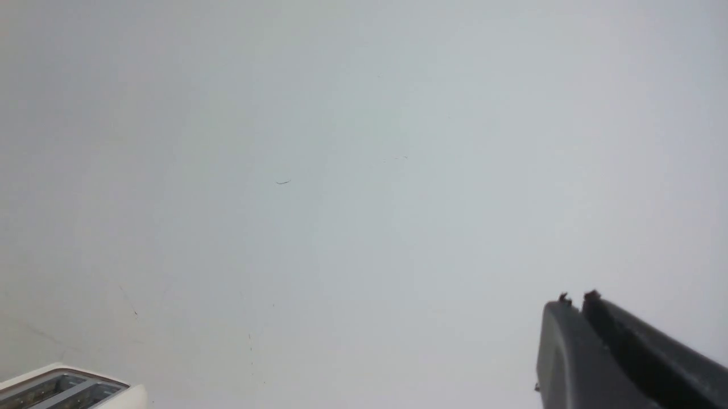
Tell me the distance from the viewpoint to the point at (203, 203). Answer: 84.4 cm
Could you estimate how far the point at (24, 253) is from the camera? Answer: 86.7 cm
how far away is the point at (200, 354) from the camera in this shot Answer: 83.5 cm
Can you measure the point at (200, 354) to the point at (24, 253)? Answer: 34.6 cm
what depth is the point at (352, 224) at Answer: 82.5 cm
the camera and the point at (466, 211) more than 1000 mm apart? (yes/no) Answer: no
